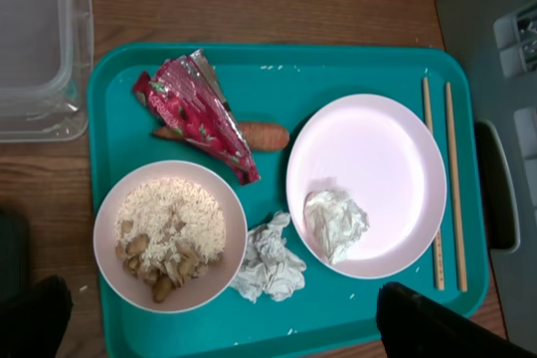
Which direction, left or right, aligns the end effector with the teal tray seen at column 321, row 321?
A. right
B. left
A
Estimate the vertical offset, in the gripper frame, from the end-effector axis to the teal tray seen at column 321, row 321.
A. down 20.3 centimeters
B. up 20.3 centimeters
A
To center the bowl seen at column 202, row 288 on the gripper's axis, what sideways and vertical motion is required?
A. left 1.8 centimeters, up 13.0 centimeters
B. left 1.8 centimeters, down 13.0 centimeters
B
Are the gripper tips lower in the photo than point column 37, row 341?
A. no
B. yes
A
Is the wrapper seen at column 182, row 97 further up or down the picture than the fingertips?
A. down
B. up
B
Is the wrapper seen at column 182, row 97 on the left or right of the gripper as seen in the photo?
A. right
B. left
B
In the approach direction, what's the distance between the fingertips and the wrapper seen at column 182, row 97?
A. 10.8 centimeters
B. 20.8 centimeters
B
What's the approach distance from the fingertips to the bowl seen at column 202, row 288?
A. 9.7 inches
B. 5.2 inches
B
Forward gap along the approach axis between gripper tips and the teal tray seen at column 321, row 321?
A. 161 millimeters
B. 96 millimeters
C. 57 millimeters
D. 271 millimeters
A
